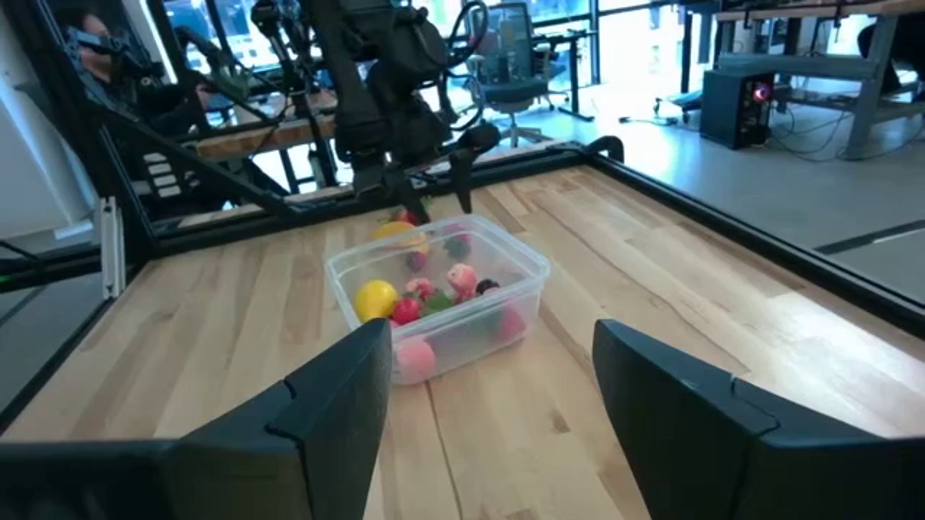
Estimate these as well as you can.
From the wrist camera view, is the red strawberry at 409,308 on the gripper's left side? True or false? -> true
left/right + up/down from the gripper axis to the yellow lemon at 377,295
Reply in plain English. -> To center the yellow lemon at 377,295 on the tool axis, the gripper moves 8.7 cm to the left and 12.4 cm down.
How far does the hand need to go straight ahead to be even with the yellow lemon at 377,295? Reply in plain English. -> Depth-wise, along the approach, the yellow lemon at 377,295 lies in front of the fingers by 29.5 cm.
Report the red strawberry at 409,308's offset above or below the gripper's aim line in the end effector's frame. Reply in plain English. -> In the gripper's own frame, the vertical correction needed to align with the red strawberry at 409,308 is 12.8 cm down.
